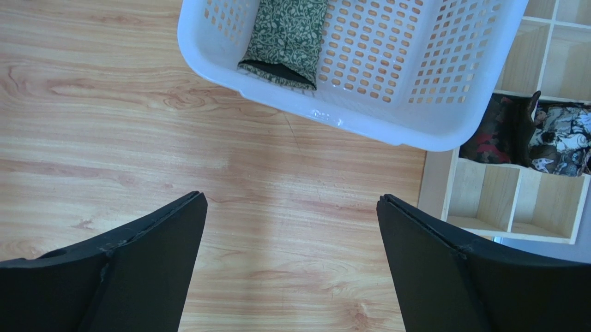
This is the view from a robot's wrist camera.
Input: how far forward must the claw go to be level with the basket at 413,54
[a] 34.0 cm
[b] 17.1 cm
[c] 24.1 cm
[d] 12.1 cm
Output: [c]
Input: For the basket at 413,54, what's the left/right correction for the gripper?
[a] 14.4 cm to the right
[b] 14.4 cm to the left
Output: [a]
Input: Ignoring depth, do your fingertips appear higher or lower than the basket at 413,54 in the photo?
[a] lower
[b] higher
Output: [a]
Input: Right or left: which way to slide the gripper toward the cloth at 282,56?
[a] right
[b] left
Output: [b]
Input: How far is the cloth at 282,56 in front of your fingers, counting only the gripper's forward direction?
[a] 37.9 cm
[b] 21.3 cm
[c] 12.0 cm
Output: [b]
